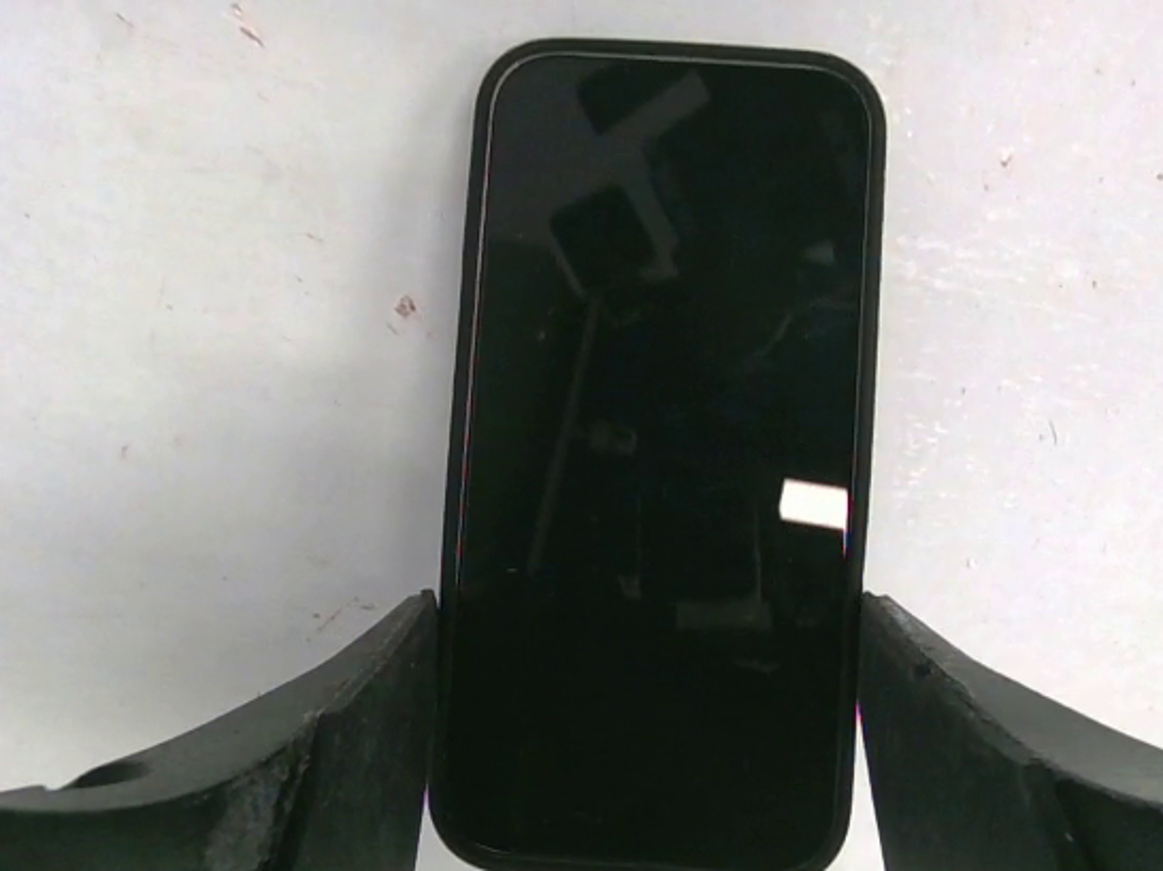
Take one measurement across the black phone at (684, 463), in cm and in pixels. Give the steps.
True size ≈ 8.1 cm
Edges: (452, 451), (867, 474)
Size in pixels = √((867 − 452)² + (474 − 451)²) = 416 px
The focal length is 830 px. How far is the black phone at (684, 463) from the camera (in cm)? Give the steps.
Depth = focal length × true size ÷ size in pixels = 830 × 8.1 ÷ 416 = 16.2 cm
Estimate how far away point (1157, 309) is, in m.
0.176
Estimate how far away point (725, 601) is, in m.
0.162
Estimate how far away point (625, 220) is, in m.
0.158
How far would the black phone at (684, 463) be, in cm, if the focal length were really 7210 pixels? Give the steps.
Depth = focal length × true size ÷ size in pixels = 7210 × 8.1 ÷ 416 = 140.4 cm
